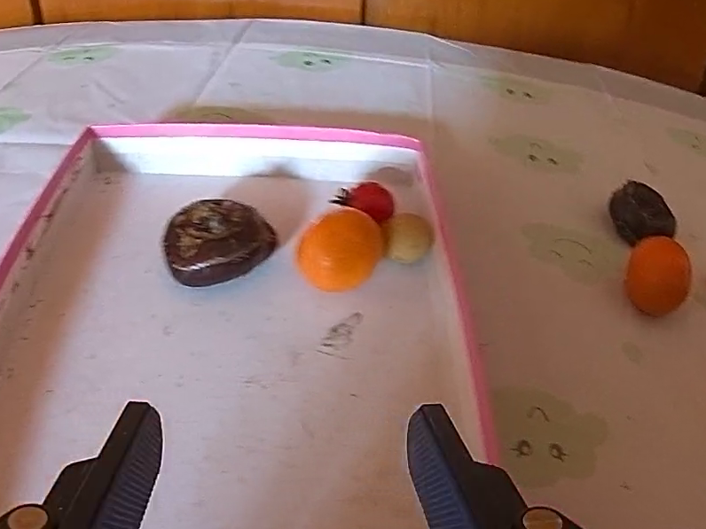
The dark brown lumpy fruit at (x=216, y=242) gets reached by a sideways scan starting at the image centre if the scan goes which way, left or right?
Left.
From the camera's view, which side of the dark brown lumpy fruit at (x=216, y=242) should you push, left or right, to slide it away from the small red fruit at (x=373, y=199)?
Right.
